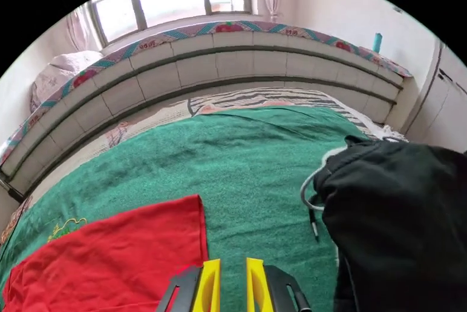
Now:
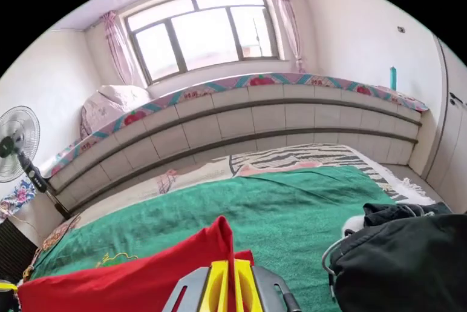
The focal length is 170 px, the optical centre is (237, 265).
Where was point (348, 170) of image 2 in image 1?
[324, 110]
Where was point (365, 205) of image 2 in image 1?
[347, 137]
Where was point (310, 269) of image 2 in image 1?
[285, 205]
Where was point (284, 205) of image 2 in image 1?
[251, 139]
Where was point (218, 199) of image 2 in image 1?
[174, 138]
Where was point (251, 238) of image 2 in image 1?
[214, 175]
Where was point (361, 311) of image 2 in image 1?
[363, 243]
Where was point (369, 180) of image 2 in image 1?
[347, 121]
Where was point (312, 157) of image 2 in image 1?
[283, 97]
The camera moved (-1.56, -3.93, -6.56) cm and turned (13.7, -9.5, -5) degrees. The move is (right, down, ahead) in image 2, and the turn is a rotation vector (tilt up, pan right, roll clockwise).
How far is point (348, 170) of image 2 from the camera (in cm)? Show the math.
Match in image 1: (324, 110)
Lens distortion: too large to triangulate
Depth: about 53.3 cm
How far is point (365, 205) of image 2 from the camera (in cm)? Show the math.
Match in image 1: (347, 137)
Lens distortion: too large to triangulate
Depth: about 33.1 cm
